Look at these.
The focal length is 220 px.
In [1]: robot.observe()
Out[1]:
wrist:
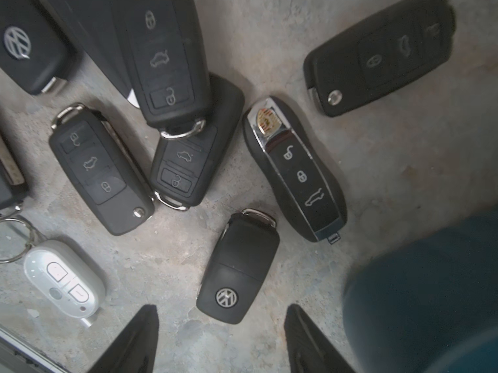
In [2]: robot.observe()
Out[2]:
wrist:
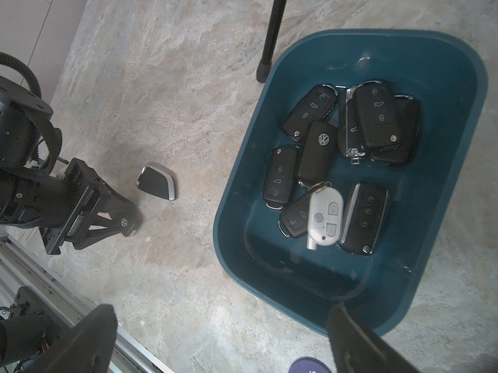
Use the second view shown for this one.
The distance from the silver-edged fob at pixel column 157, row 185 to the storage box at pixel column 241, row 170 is 6.2 inches.
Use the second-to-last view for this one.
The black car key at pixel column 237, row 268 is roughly 1.4 inches across.
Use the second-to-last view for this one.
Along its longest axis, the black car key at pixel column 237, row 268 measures 2.7 inches.
